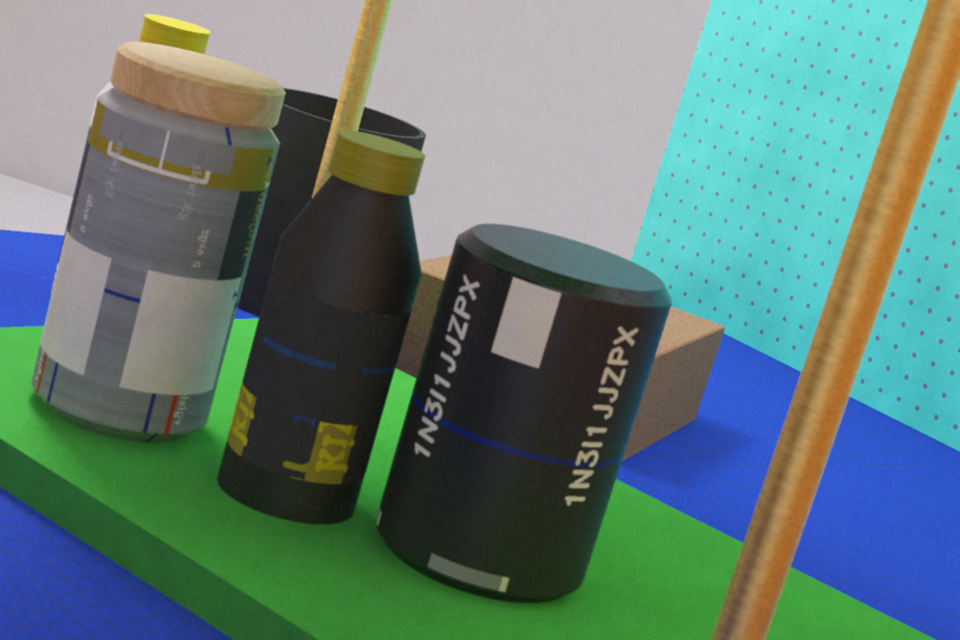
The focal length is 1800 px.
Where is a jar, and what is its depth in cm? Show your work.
Position in the image: (158, 243)
Opposite edges: (109, 436), (204, 55)
Apparent span = √((204 − 109)² + (436 − 55)²) = 393 px
Real span ≈ 13.7 cm
Distance from the camera = focal length × real span ÷ apparent span = 1800 × 13.7 ÷ 393 = 62.7 cm
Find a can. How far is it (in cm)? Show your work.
Position in the image: (521, 413)
Opposite edges: (471, 593), (572, 240)
Apparent span = √((572 − 471)² + (593 − 240)²) = 367 px
Real span ≈ 12.4 cm
Distance from the camera = focal length × real span ÷ apparent span = 1800 × 12.4 ÷ 367 = 60.8 cm
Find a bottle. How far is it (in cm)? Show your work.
Position in the image: (328, 338)
Opposite edges: (279, 518), (382, 137)
Apparent span = √((382 − 279)² + (518 − 137)²) = 395 px
Real span ≈ 13.2 cm
Distance from the camera = focal length × real span ÷ apparent span = 1800 × 13.2 ÷ 395 = 60.2 cm
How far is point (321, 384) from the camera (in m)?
0.591
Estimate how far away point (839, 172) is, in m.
1.118
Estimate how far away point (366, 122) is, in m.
0.954
